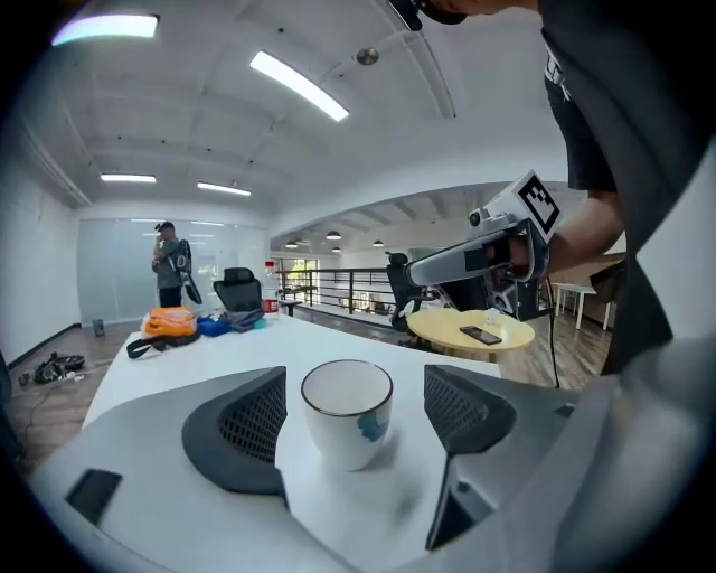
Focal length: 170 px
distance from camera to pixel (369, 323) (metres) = 3.09
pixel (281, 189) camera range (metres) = 4.45
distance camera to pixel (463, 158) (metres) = 1.89
